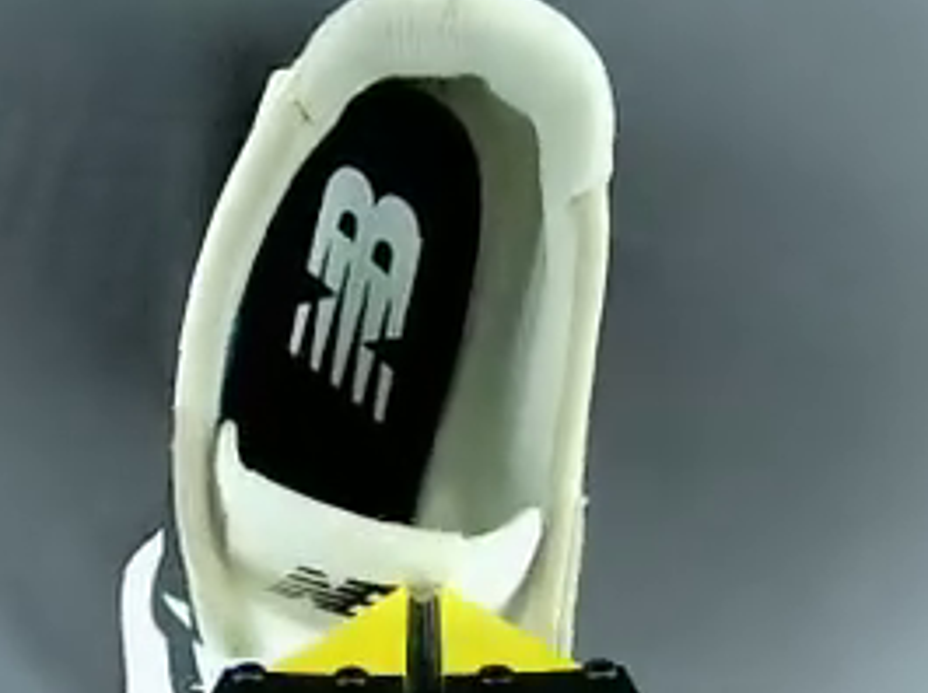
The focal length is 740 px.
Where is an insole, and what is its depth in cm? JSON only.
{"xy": [358, 278], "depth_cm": 17.1}
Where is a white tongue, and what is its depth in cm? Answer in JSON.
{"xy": [281, 530], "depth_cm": 11.7}
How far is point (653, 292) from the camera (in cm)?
22.3
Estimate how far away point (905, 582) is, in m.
0.251
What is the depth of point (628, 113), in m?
0.218
